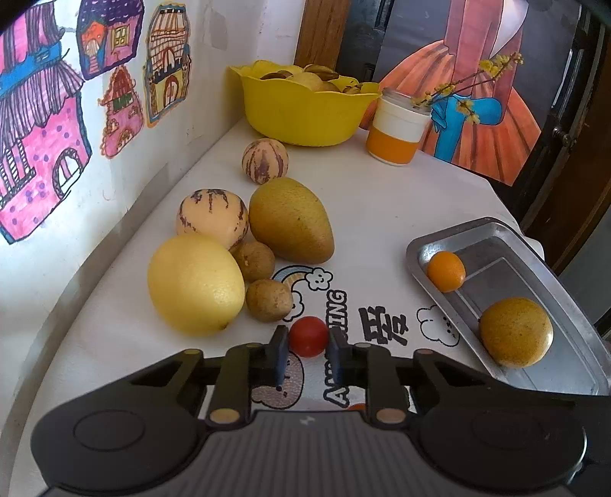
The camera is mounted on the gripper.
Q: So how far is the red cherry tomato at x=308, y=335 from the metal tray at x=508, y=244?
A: The distance is about 30.9 cm.
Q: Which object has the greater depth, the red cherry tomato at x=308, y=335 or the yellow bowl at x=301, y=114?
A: The yellow bowl is the more distant one.
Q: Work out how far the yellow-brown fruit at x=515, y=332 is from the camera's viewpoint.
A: 15.5 cm from the camera.
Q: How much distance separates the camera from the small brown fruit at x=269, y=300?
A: 16.4 cm or so.
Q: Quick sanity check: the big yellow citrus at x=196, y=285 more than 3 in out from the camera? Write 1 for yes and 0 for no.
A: 1
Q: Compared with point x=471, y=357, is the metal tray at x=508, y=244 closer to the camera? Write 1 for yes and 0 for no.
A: 0
